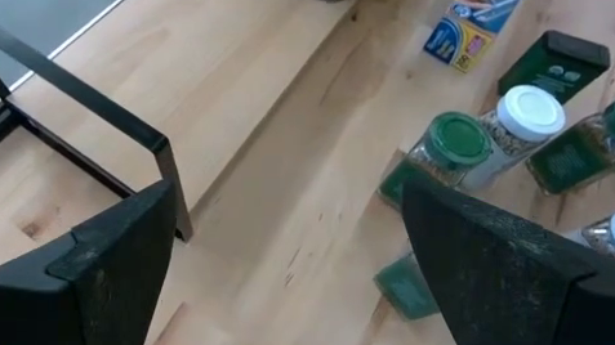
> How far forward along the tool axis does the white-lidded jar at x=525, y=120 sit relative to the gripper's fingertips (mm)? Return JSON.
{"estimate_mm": 198}
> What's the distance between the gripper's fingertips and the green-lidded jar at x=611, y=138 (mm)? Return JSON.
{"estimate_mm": 354}
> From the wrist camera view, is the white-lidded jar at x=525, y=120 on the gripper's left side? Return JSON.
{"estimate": false}
